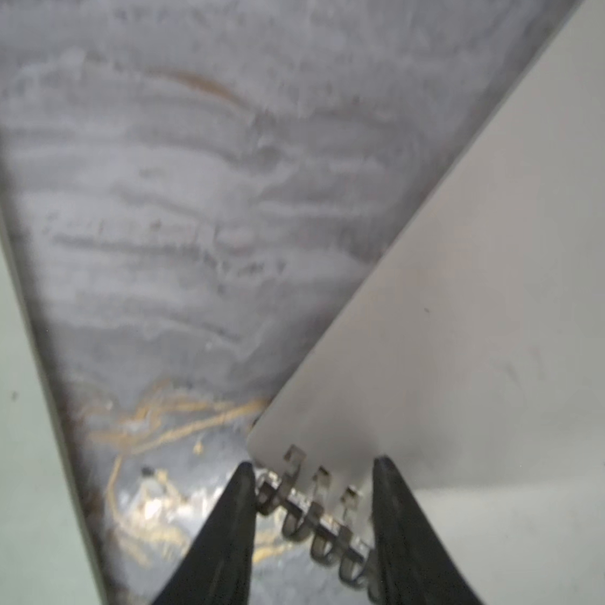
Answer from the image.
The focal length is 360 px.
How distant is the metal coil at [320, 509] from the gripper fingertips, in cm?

Roughly 0.8 centimeters.

